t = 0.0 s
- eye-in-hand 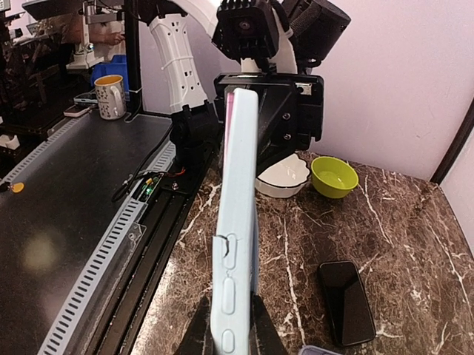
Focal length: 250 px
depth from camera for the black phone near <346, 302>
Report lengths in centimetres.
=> 33.9 cm
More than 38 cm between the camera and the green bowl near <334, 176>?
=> yes
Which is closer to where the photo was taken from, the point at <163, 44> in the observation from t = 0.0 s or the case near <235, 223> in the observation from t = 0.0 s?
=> the case near <235, 223> in the observation from t = 0.0 s
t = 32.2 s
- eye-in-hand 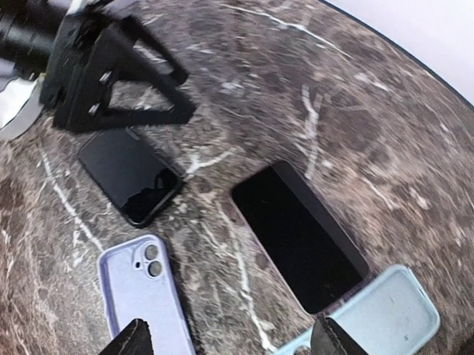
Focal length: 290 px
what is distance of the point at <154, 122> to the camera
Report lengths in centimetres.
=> 17.9 cm
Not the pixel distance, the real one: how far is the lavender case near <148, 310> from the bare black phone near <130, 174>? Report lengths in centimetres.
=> 14.6 cm
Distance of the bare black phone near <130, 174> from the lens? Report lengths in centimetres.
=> 30.6 cm
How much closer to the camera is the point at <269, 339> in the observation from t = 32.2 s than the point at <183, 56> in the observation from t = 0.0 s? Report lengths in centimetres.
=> 21.1 cm
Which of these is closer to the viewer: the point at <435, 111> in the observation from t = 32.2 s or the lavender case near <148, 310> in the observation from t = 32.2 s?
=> the lavender case near <148, 310> in the observation from t = 32.2 s
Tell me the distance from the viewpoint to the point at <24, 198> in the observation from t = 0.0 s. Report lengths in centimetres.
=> 43.3 cm
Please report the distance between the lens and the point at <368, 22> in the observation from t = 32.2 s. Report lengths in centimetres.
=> 40.4 cm
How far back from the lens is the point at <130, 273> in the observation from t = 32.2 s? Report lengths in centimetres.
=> 26.2 cm
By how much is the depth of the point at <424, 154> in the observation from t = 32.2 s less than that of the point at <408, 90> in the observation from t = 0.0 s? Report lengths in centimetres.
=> 27.0 cm
